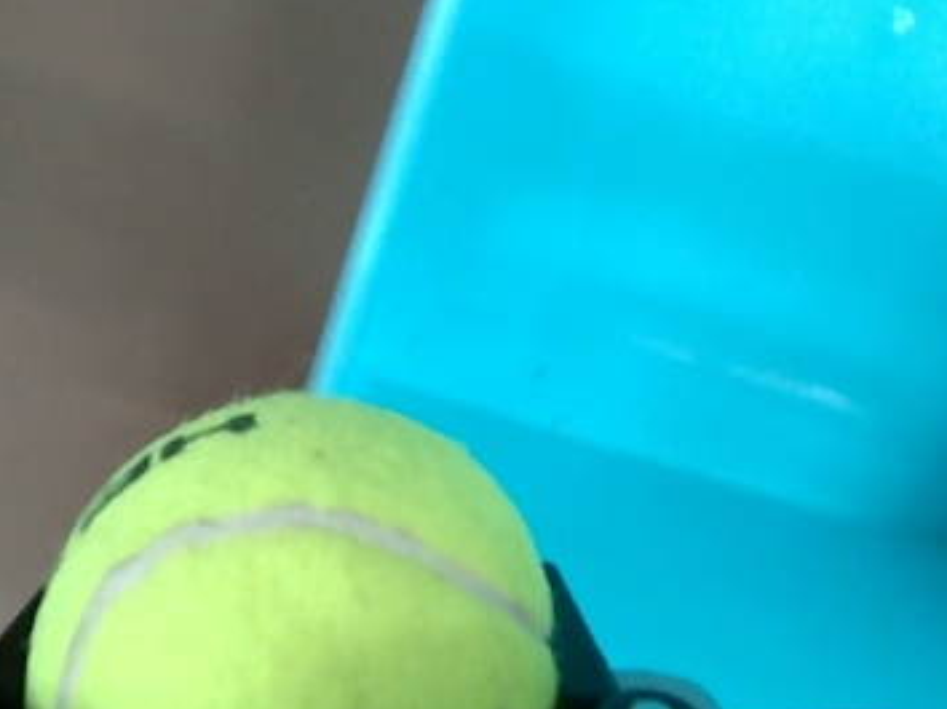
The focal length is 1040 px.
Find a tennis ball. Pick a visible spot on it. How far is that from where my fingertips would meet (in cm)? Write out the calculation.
Where the fingertips would meet: at (318, 608), depth ≈ 16.4 cm
Tennis ball: at (292, 667), depth ≈ 10.4 cm
Forward = object depth − fingertip depth = 10.4 − 16.4 = -6.0 cm
Right of the fingertips ≈ 0.1 cm
Down from the fingertips ≈ -1.6 cm
Distance = √(forward² + right² + down²) = √((-6.0)² + 0.1² + (-1.6)²) = 6.2 cm
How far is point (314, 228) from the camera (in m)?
0.311
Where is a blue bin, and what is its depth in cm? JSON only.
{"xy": [798, 234], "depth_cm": 30.1}
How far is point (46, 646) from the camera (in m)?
0.114
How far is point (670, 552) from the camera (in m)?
0.288
